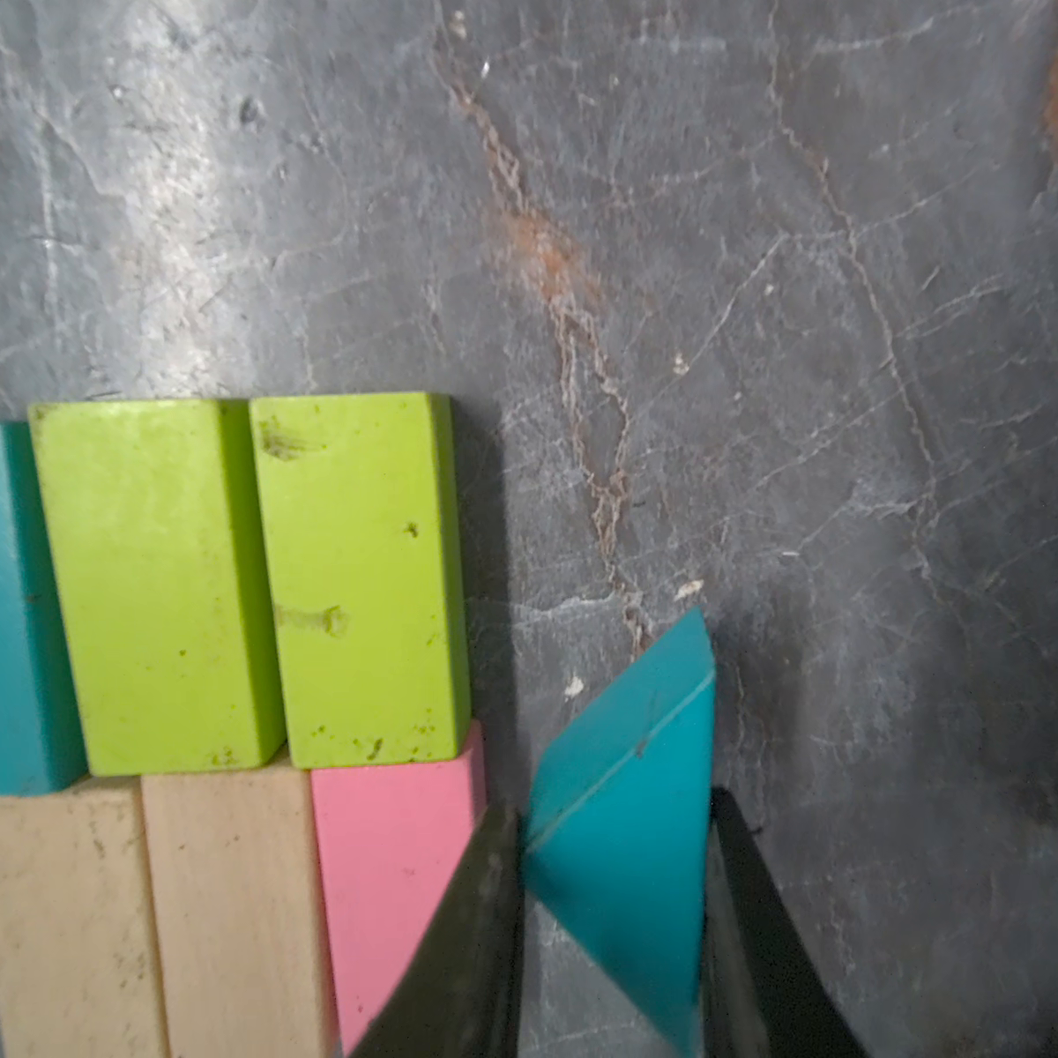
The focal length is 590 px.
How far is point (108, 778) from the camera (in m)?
0.107
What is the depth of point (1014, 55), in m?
0.108
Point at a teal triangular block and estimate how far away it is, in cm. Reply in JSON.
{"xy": [616, 824], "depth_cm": 8.0}
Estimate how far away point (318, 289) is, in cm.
10.7
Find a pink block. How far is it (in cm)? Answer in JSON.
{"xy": [393, 813], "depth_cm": 10.8}
